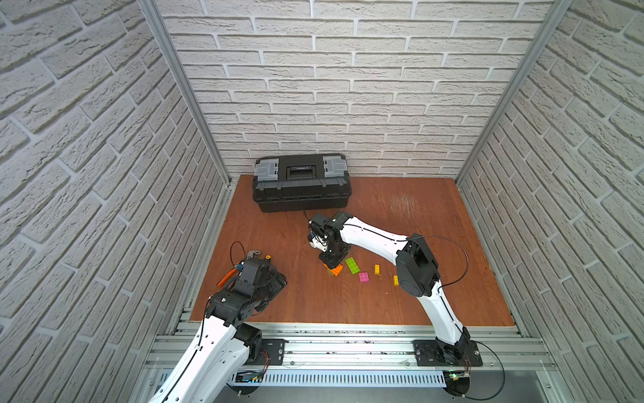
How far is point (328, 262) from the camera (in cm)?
80.6
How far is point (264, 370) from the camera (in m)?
0.723
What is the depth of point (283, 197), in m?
1.007
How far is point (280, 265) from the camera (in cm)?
94.3
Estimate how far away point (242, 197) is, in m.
1.164
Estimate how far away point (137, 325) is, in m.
0.700
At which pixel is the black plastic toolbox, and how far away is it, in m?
(298, 183), 0.979 m
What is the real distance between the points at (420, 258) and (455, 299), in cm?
41.1
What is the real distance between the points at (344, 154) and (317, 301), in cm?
65.4
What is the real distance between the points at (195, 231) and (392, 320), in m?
0.836
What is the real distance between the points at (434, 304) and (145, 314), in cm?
82.5
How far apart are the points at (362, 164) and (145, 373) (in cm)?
110.2
